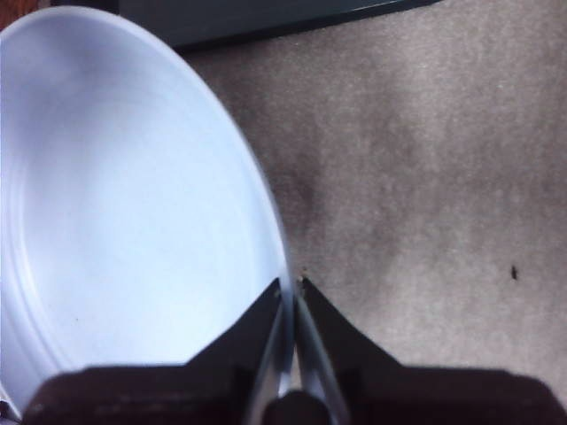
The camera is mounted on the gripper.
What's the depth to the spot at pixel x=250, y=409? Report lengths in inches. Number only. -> 2.9
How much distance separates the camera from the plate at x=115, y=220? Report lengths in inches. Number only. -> 7.2
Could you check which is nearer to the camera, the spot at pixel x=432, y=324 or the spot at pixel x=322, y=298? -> spot at pixel x=322, y=298
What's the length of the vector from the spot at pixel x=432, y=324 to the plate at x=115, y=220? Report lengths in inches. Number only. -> 5.9
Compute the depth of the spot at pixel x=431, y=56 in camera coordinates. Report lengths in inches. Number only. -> 7.3
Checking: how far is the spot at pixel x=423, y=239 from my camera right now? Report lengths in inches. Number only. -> 7.2
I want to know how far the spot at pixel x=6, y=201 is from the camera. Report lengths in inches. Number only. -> 7.7
